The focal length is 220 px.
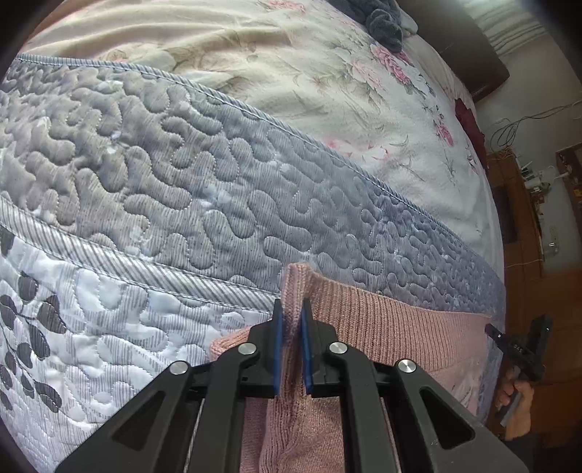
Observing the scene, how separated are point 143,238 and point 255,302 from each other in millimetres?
87

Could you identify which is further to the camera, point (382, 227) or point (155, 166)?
point (382, 227)

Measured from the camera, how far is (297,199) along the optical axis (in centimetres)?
18.4

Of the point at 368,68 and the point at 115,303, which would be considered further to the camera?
the point at 368,68

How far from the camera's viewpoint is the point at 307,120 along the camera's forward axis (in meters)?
0.20

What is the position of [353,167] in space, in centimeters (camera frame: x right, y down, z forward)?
(6.9, -8.9, 23.0)

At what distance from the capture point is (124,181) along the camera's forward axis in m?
0.11

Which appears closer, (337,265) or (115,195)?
(115,195)

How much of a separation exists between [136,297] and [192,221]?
0.06 meters

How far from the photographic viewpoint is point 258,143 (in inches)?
6.67

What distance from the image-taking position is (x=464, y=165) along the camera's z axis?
1.565 ft

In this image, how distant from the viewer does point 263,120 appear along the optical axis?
175 millimetres

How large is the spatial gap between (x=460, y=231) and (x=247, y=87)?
17.17 inches

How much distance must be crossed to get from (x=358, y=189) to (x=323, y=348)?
0.19 metres

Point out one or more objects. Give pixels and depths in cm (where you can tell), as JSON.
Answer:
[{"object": "grey quilt", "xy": [182, 175], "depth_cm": 13.3}, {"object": "pink ribbed knit", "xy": [382, 320]}]

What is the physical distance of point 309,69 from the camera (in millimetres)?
229

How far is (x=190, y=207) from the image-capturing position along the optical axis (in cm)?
13.5

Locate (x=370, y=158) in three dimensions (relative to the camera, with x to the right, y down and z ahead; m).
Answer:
(0.100, -0.111, 0.253)
